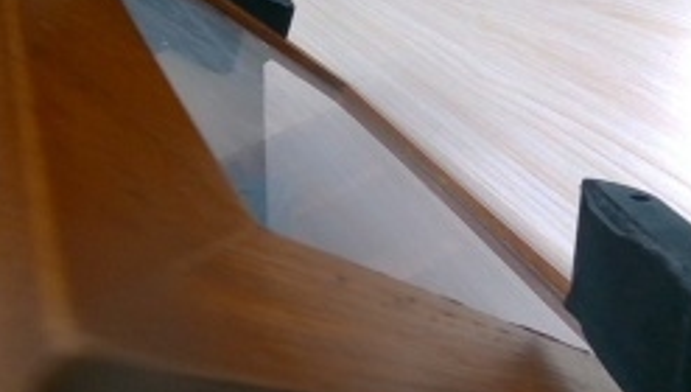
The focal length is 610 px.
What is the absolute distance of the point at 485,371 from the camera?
0.077 m

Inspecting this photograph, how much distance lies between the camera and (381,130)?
325 mm

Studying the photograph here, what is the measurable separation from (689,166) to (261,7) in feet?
0.804

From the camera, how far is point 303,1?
609mm

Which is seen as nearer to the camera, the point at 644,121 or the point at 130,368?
the point at 130,368

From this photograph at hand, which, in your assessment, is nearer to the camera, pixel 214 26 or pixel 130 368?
pixel 130 368

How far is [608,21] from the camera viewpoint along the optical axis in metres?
0.454

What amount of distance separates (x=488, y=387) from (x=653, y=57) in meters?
0.402

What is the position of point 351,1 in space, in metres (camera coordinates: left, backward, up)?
(-0.006, -0.584, 0.188)

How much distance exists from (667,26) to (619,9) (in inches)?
1.74

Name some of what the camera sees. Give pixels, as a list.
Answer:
- lid [152,315]

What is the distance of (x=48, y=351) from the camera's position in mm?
40

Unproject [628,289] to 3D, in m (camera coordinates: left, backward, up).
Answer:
(-0.041, -0.087, -0.014)

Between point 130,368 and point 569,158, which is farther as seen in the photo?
point 569,158

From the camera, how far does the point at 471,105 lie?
1.347 feet

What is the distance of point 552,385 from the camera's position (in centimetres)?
8.8

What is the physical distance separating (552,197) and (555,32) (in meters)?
0.186

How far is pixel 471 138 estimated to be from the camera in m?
0.383
